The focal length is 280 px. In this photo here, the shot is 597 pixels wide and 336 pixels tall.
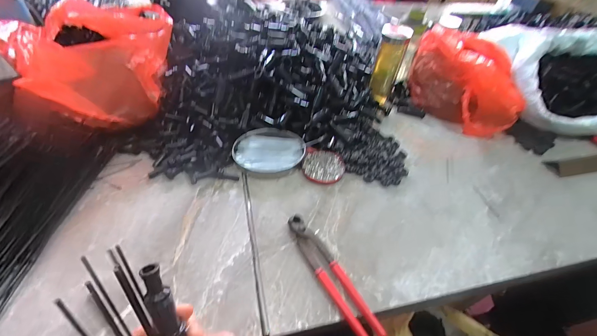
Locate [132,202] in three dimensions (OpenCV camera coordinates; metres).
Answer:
(-0.271, 0.056, 0.458)

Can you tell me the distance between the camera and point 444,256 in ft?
1.45

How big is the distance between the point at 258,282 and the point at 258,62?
43.5cm

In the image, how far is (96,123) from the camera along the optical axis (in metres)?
0.51

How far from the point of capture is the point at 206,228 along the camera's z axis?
17.25 inches

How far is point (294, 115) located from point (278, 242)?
26.9cm

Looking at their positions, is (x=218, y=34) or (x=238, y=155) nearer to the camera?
(x=238, y=155)

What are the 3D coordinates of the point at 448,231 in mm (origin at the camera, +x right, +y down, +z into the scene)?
(255, 108, 476)

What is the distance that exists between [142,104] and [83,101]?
0.294ft

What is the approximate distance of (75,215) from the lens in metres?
0.43

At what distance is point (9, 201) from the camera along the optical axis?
392 millimetres

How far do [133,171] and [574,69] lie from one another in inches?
40.86

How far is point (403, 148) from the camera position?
0.60m

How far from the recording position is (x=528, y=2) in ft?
4.27

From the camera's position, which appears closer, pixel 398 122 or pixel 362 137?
pixel 362 137

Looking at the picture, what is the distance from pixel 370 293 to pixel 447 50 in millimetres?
590

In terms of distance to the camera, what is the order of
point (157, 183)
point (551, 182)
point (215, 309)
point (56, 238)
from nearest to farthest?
point (215, 309) → point (56, 238) → point (157, 183) → point (551, 182)

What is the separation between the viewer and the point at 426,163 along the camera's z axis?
0.58 m

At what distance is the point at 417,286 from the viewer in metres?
0.41

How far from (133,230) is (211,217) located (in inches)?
4.41

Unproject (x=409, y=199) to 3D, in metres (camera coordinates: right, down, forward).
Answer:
(0.205, 0.058, 0.518)

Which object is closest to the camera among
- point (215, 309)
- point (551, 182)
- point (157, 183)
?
point (215, 309)

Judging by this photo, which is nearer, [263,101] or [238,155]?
[238,155]
